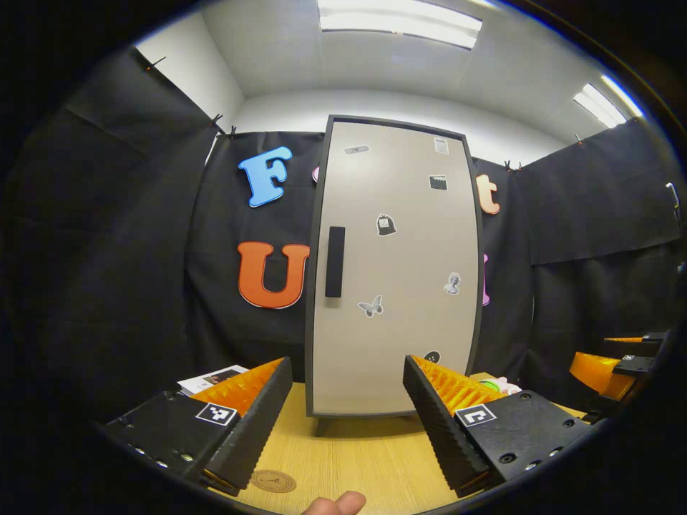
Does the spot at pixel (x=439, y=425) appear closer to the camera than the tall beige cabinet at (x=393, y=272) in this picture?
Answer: Yes
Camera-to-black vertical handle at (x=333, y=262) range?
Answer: Close to 41.2 cm.
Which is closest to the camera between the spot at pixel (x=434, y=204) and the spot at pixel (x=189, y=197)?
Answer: The closer one is the spot at pixel (x=434, y=204).
